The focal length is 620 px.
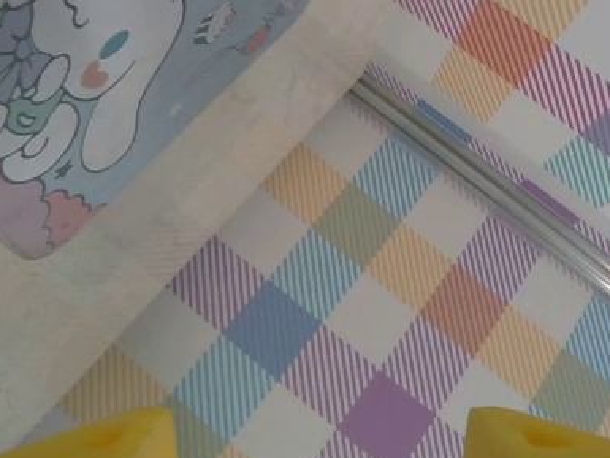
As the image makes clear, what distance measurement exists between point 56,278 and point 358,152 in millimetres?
526

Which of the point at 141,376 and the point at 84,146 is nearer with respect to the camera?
the point at 84,146

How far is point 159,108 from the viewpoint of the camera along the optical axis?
6.77 inches

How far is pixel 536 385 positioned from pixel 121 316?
0.518 meters

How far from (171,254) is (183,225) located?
4.8 centimetres

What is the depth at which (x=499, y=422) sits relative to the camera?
83mm

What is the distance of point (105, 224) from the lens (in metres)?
0.414

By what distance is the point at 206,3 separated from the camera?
0.152 meters

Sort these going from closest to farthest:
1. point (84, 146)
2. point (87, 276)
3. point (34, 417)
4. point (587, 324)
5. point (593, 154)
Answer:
point (84, 146) < point (87, 276) < point (34, 417) < point (593, 154) < point (587, 324)

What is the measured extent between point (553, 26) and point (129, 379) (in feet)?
1.949

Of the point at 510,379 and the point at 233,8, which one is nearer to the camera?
the point at 233,8

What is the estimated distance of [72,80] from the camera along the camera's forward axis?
0.420 ft

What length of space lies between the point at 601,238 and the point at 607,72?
0.926 ft

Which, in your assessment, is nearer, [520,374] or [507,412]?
[507,412]

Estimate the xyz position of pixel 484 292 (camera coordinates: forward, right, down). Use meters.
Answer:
(0.820, 0.236, 0.083)

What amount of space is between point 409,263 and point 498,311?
132mm

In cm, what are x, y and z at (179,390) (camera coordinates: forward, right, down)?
(72.5, -14.4, 18.6)

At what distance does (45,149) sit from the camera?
0.455ft

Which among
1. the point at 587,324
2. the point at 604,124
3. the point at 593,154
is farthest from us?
the point at 587,324

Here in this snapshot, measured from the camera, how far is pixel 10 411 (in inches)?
20.40

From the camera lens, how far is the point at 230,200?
67.1 cm

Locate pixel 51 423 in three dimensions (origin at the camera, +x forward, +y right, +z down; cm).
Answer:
(69.4, -27.9, 21.4)

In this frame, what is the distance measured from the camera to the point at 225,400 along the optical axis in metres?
0.730
